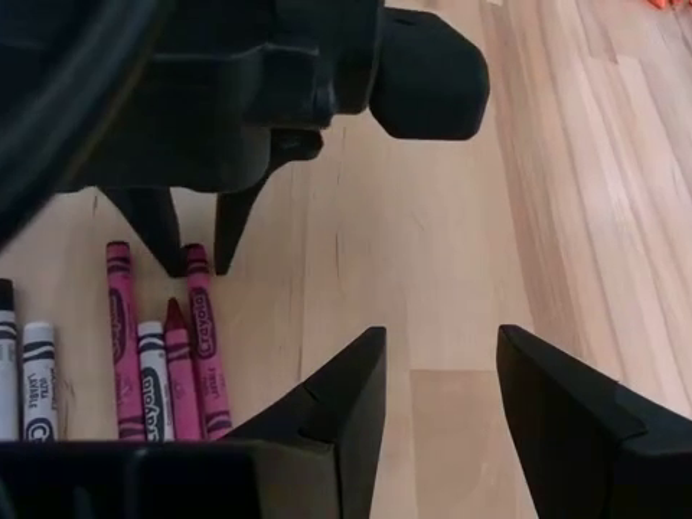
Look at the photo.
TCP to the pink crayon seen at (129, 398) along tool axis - 36 millimeters
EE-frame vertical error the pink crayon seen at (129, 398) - Down 44 millimeters
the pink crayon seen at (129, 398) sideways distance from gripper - Left 105 millimeters
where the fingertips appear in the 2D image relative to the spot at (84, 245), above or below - Below
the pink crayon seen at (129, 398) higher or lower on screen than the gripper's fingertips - Lower
